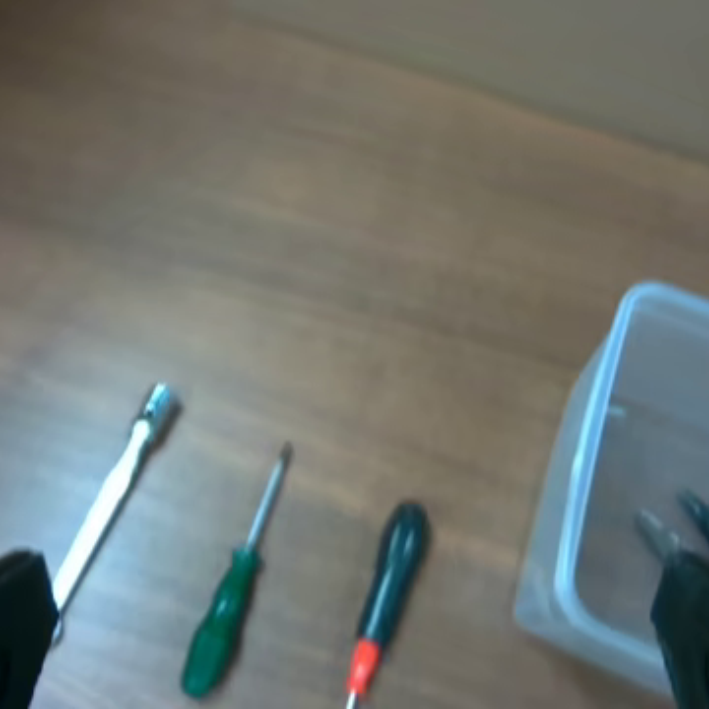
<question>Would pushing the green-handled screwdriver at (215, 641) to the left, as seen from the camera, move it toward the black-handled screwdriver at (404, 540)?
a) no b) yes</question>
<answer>a</answer>
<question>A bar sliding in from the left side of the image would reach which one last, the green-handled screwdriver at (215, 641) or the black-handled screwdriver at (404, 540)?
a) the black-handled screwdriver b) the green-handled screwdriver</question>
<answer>a</answer>
